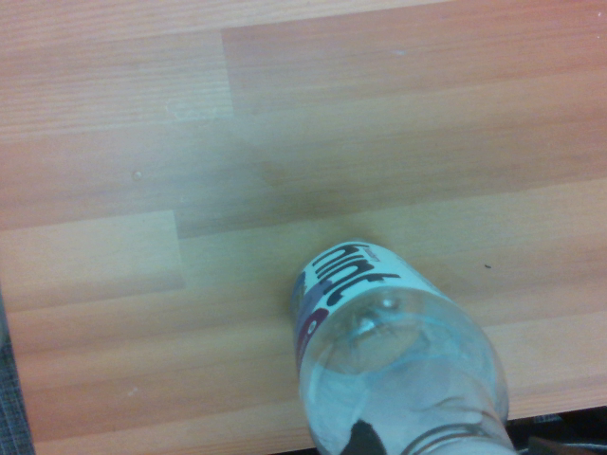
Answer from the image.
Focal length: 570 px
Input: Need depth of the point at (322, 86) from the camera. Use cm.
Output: 29.3 centimeters
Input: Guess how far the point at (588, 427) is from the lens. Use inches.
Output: 13.2 inches
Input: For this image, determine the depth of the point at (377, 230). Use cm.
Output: 30.3 centimeters
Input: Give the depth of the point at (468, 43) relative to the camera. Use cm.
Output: 29.5 centimeters
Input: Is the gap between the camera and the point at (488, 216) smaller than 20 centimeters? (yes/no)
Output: No
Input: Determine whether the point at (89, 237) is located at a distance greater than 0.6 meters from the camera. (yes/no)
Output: No
